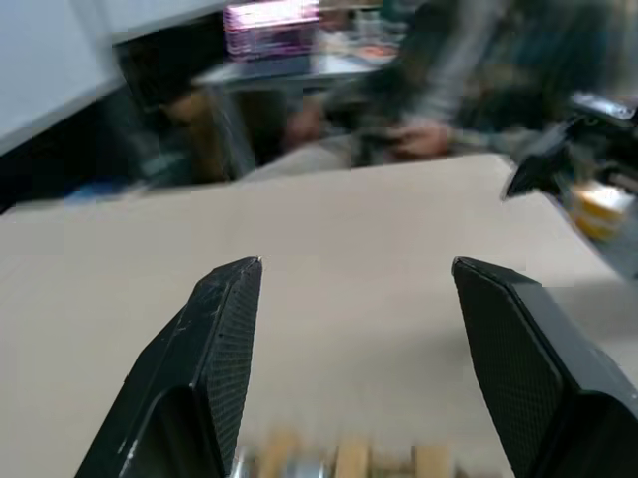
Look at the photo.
Which is nearest the camera out of the person seen at (x=448, y=79) and the blurred tray seen at (x=344, y=459)? the blurred tray
Which is nearest the camera out of point (x=581, y=147) and point (x=364, y=133)? point (x=581, y=147)
Which is nearest the camera out of point (x=632, y=118) and point (x=379, y=85)? point (x=632, y=118)
Which is nearest the camera out of point (x=444, y=129) and point (x=213, y=347)? point (x=213, y=347)
How far is the blurred tray seen at (x=344, y=459) away from point (x=444, y=129)? about 70 centimeters
please estimate depth for point (x=347, y=148) about 88 centimeters
